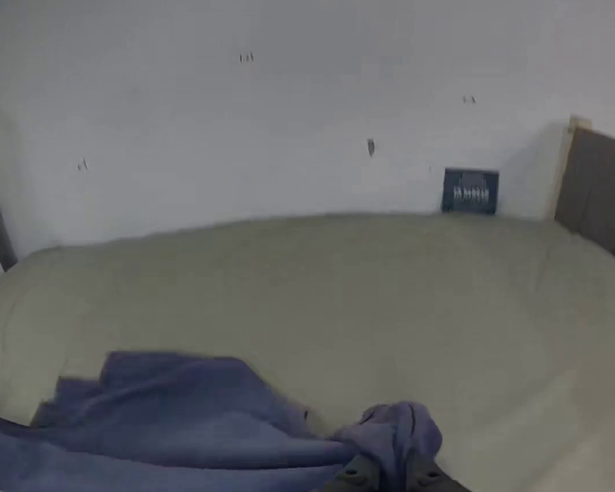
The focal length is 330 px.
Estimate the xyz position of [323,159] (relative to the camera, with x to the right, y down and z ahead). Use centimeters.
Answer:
(3.8, -24.4, 92.4)

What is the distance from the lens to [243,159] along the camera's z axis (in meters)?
0.94

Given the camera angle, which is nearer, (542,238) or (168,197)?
(542,238)

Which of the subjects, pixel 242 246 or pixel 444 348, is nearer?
pixel 444 348

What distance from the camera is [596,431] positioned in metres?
0.23

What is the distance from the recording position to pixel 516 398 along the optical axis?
30.3 cm

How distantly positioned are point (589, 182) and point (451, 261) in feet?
1.57

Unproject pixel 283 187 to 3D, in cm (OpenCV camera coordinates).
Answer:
(-7.4, -17.1, 96.9)

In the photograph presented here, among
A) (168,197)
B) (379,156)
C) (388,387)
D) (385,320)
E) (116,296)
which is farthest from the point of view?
(168,197)

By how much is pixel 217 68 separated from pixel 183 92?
0.380 feet

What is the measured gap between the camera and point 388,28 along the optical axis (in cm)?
74.7

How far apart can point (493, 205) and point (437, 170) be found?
22.0cm

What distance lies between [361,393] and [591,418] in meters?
0.30

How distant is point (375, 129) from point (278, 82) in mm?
294

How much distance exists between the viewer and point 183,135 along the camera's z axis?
0.93 meters

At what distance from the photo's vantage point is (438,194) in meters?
0.93

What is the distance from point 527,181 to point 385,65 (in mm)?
554

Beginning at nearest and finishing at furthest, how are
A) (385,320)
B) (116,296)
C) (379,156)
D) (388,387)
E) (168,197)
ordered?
(388,387), (385,320), (116,296), (379,156), (168,197)

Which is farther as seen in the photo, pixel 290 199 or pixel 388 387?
pixel 290 199

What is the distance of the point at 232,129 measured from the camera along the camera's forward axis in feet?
2.98

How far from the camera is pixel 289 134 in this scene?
2.965ft

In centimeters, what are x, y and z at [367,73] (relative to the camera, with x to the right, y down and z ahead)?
(13.1, -46.7, 80.8)

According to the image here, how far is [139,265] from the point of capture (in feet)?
2.58
